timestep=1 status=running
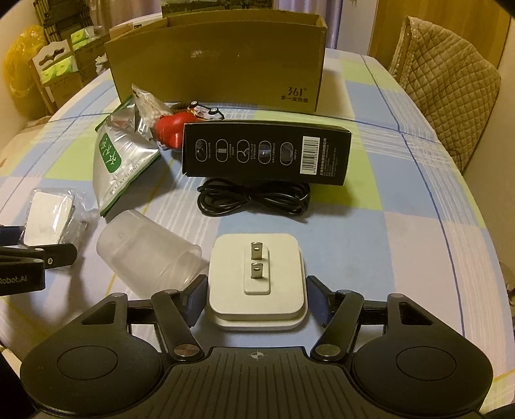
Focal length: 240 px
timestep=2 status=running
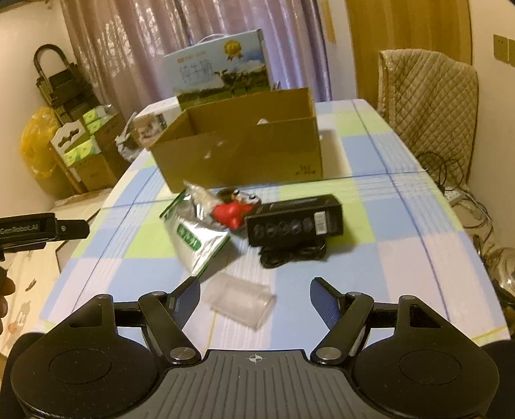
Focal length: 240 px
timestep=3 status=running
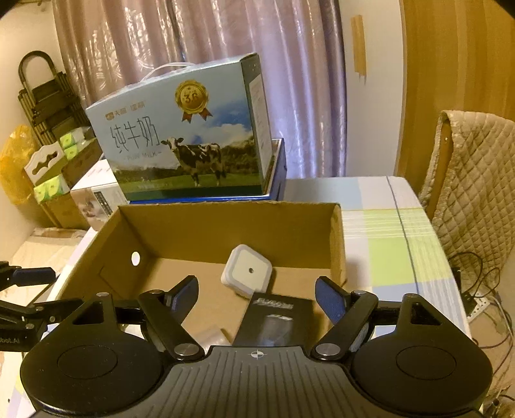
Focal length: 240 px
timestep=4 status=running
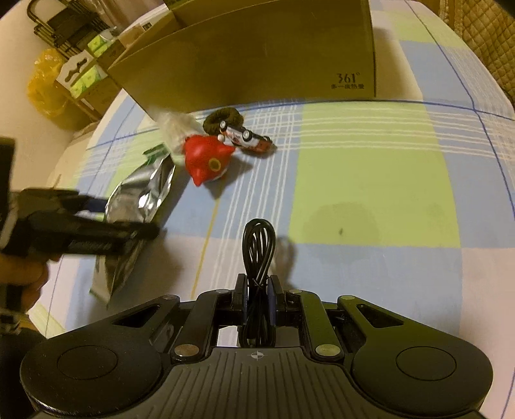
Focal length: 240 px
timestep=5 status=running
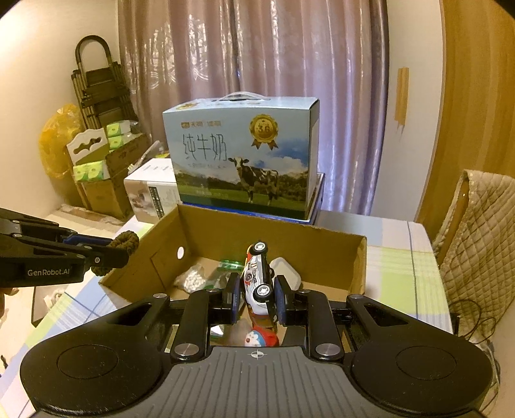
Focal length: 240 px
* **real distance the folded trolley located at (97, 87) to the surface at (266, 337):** 194.0 centimeters
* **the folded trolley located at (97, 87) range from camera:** 128.1 centimeters
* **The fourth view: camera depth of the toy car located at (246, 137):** 21.8 centimeters
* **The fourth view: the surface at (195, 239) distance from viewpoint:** 22.3 centimeters
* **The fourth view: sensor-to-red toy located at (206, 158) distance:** 21.3 centimeters
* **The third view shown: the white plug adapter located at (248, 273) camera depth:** 31.9 centimeters
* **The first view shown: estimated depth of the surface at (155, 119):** 25.3 centimeters
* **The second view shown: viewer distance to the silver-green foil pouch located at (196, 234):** 36.4 centimeters
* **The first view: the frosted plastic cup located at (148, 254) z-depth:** 15.4 centimeters
